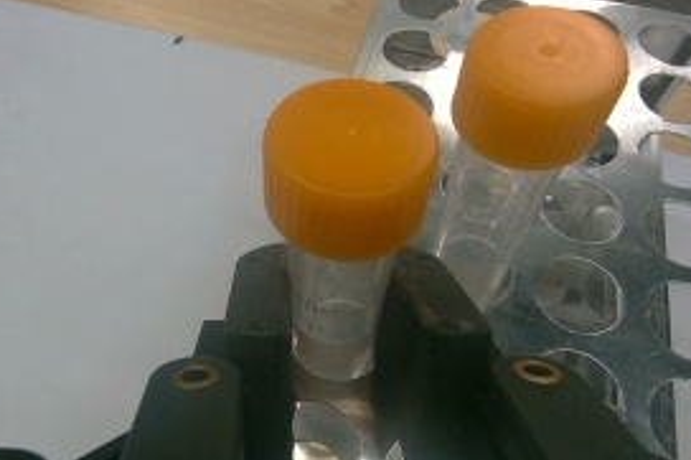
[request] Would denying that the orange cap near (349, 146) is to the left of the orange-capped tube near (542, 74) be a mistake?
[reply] Yes.
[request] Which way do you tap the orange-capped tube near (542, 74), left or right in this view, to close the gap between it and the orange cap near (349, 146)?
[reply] Left.
